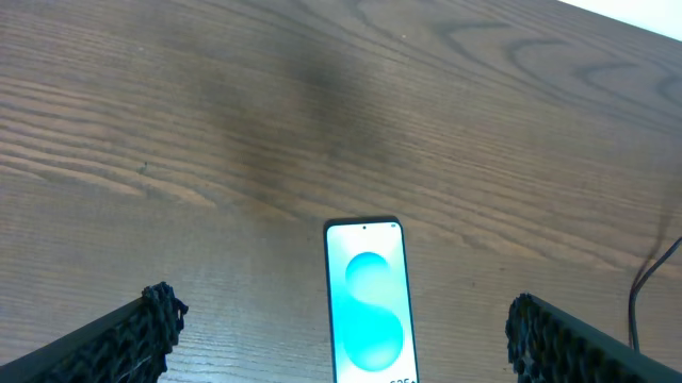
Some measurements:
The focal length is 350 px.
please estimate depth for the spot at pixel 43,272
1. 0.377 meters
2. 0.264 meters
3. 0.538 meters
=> 2.
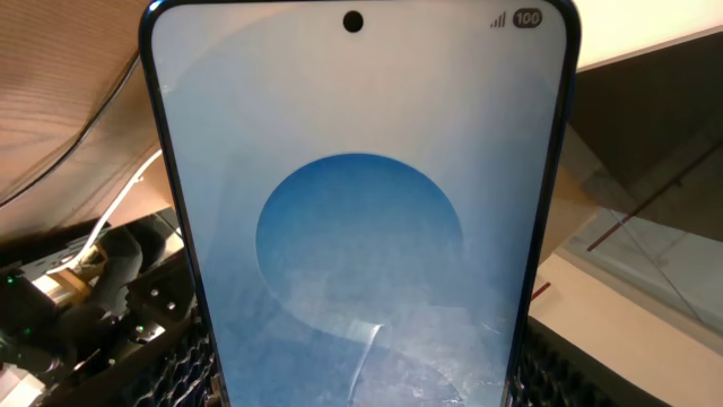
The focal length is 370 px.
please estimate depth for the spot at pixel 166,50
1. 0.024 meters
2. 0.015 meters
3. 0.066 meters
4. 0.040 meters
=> 3.
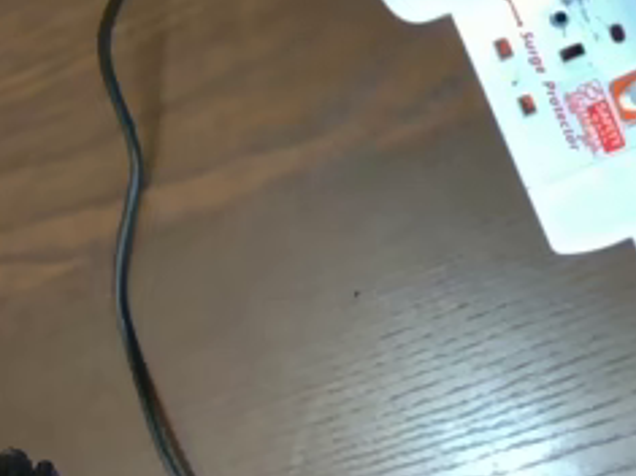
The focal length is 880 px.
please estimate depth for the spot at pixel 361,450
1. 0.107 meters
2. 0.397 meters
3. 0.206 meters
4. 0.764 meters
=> 2.
